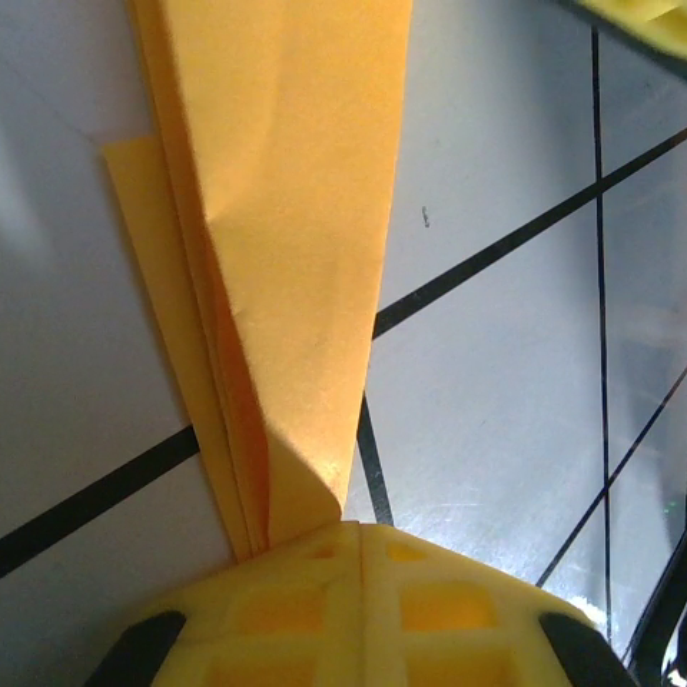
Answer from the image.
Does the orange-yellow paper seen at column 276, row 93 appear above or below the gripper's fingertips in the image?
The orange-yellow paper seen at column 276, row 93 appears above the gripper's fingertips in the image.

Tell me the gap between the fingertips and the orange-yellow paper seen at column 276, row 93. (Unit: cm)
7 cm away.

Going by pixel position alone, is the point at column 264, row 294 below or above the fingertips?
The point at column 264, row 294 appears above the fingertips in the shot.

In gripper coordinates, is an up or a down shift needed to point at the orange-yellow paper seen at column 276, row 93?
The gripper should go up.

